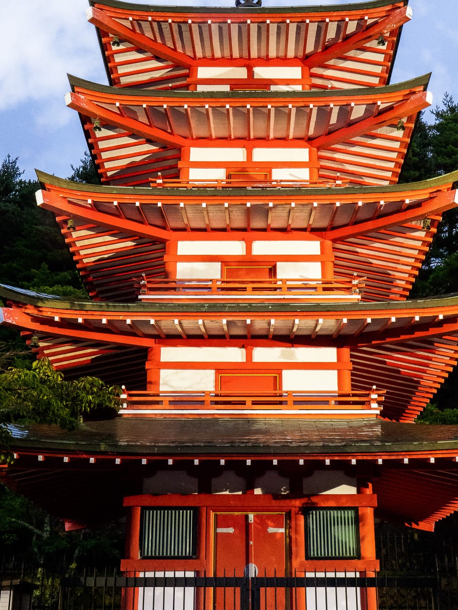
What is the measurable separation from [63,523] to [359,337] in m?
16.5

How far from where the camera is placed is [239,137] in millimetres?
21582

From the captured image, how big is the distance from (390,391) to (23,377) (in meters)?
12.9

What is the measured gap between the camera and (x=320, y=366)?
61.9ft

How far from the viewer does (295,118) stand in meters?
20.7

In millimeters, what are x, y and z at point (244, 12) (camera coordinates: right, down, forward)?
(423, -7914, 21078)

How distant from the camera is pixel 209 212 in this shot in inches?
774

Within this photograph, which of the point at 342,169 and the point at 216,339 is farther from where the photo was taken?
the point at 342,169

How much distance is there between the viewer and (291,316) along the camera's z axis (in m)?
17.7

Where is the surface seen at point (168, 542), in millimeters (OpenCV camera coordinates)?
(-1312, 5183, 17097)

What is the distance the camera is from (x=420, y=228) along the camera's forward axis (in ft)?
66.6

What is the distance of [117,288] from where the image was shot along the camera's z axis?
23004 mm

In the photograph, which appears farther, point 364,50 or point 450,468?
point 364,50

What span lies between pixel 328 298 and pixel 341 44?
8.00m

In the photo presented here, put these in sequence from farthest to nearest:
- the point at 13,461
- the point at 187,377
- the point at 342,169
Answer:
the point at 342,169
the point at 187,377
the point at 13,461

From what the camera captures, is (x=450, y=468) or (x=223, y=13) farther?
(x=223, y=13)

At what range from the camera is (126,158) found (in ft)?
73.7

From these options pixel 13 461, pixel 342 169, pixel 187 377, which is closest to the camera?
pixel 13 461

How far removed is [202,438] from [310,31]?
12.2 m

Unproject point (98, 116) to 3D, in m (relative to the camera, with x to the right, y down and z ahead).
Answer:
(-3.42, -4.95, 20.48)

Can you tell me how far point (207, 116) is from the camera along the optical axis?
20.7 metres

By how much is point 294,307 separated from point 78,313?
16.1ft

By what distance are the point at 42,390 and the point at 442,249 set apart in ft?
118
